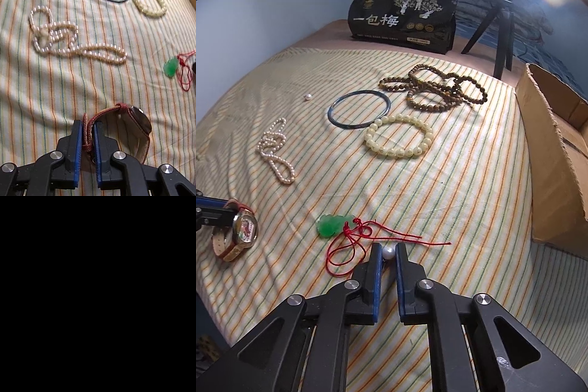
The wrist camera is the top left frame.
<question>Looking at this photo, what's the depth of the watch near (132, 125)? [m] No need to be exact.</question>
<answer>0.13 meters</answer>
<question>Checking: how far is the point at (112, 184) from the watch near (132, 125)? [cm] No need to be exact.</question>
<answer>7 centimeters</answer>
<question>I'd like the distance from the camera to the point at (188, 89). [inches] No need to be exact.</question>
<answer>7 inches</answer>
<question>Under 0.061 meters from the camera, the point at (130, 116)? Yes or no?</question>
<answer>No</answer>
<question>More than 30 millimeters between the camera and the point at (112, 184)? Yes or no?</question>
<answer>Yes</answer>
